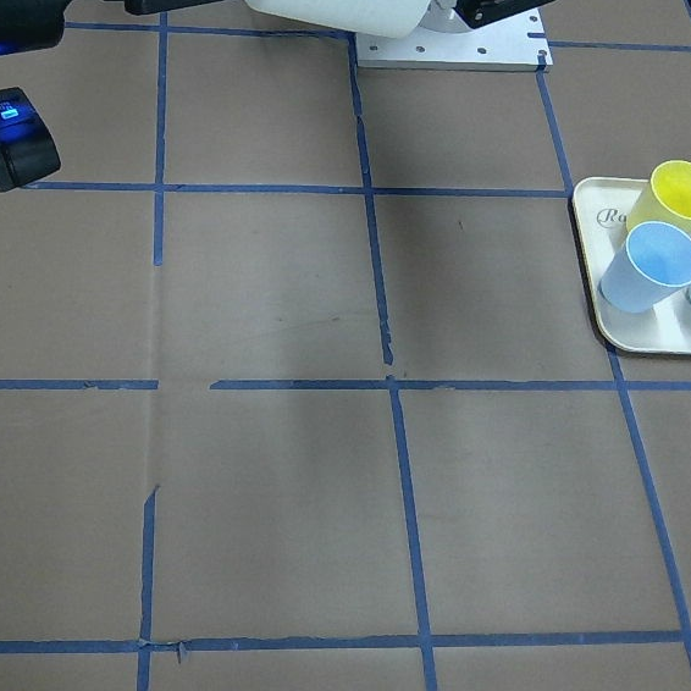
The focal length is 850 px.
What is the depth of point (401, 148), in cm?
101.8
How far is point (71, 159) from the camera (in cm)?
98.7
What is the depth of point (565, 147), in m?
1.03
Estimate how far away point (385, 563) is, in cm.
77.6
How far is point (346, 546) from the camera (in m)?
0.78
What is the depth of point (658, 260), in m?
0.90
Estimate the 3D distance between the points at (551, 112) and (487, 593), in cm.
58.1
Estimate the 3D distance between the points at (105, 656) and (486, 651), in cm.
33.1
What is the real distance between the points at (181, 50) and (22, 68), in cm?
19.9
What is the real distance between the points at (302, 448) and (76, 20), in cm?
61.6
